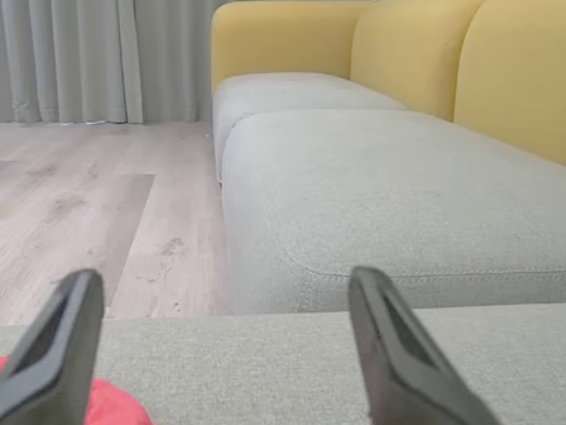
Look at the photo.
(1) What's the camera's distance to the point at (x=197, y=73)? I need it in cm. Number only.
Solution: 364.4
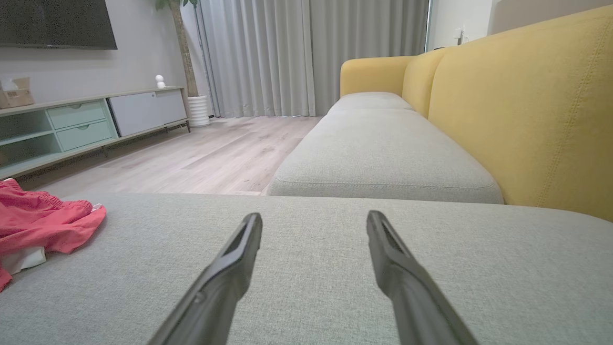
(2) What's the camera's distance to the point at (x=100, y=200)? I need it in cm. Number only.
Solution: 49.5
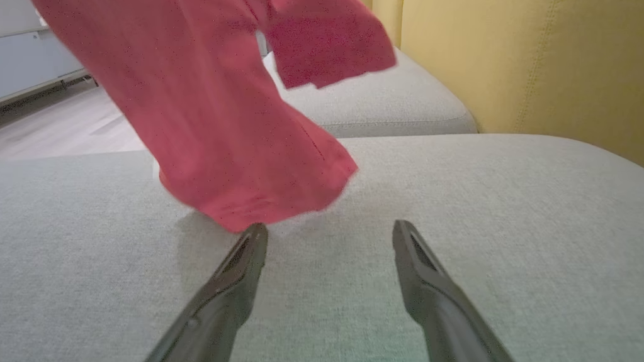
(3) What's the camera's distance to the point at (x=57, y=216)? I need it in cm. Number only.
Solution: 26.9
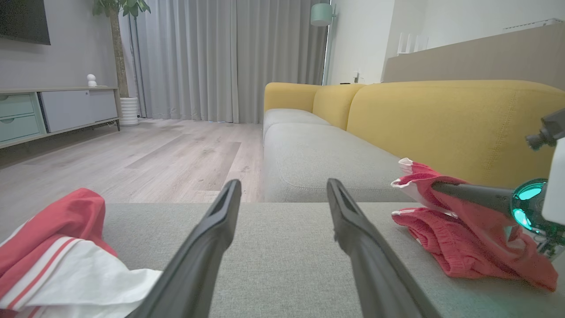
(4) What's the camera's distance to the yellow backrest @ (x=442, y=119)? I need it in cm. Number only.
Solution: 76.7
